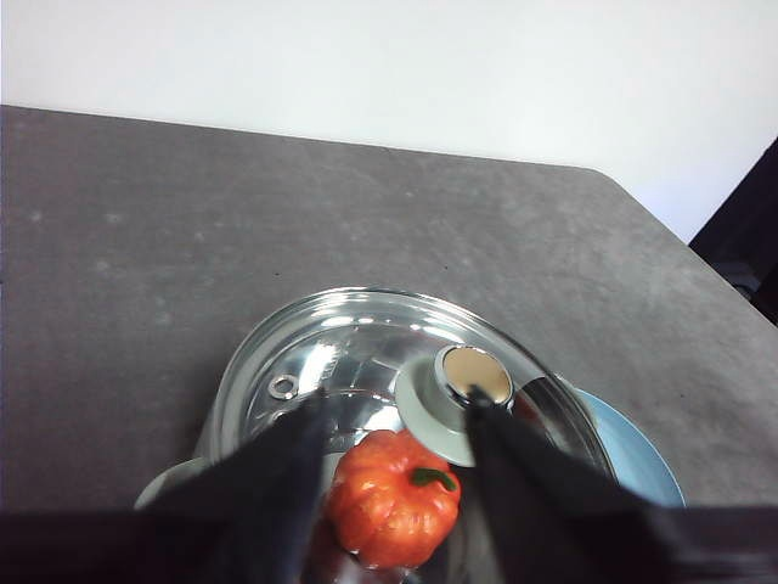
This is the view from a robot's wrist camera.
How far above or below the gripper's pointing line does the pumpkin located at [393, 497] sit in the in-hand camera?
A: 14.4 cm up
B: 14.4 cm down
B
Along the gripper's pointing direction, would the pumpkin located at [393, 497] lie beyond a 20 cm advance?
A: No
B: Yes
A
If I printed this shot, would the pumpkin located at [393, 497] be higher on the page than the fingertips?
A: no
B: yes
A
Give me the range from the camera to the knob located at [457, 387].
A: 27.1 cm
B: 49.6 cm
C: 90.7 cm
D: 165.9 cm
A
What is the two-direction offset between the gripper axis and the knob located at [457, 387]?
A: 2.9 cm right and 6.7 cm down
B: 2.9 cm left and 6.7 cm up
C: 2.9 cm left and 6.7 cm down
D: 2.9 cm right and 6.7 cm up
A
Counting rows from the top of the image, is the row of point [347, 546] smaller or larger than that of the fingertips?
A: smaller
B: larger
B
